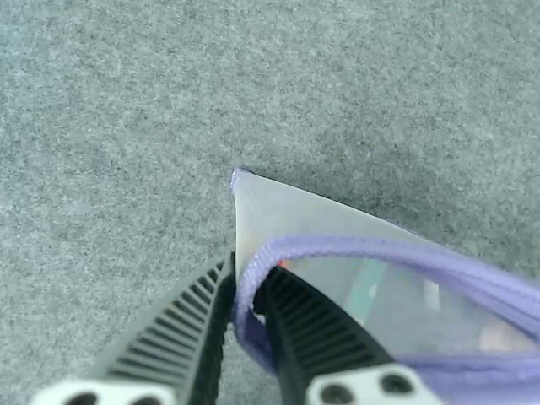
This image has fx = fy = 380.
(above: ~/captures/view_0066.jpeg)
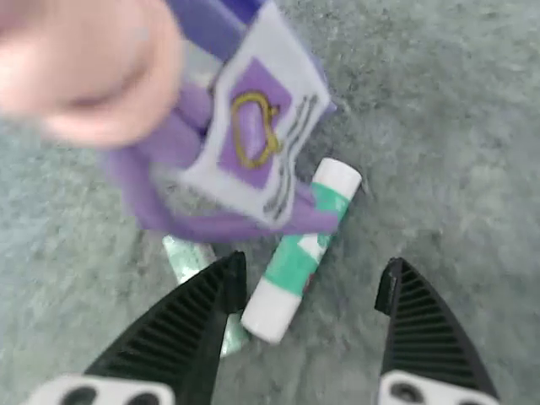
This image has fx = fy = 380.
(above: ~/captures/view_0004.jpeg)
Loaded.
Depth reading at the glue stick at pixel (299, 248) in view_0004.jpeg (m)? About 0.168 m.
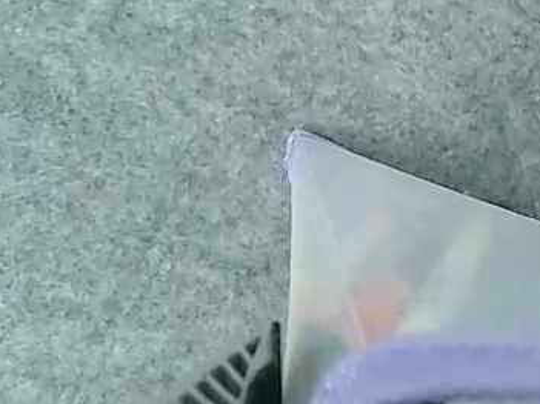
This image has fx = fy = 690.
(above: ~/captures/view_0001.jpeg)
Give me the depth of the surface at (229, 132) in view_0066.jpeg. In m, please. About 0.303 m.
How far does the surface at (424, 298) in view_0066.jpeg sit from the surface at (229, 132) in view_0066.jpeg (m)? About 0.195 m.
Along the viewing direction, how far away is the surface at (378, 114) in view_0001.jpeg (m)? About 0.288 m.
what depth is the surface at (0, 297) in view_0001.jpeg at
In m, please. About 0.273 m.
